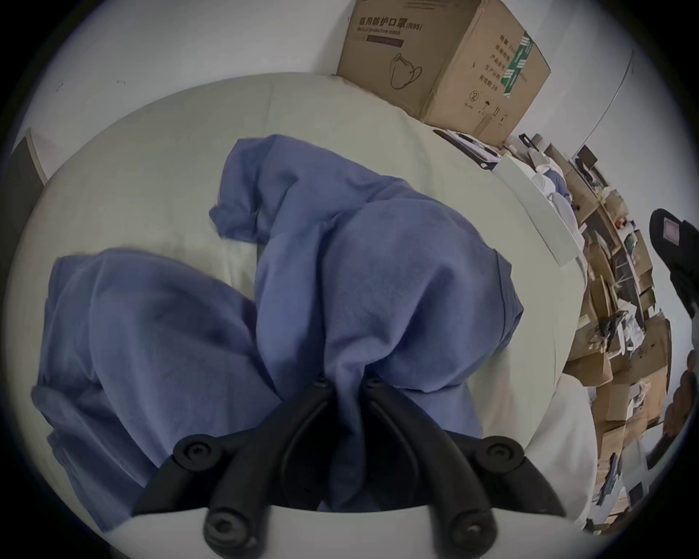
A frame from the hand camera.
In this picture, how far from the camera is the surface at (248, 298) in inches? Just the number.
4.8
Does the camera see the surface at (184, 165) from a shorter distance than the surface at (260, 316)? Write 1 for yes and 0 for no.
0
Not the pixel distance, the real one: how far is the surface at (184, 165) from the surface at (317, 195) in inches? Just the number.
7.9
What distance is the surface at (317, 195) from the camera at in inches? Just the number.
5.3
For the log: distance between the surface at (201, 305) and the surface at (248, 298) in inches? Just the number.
1.2
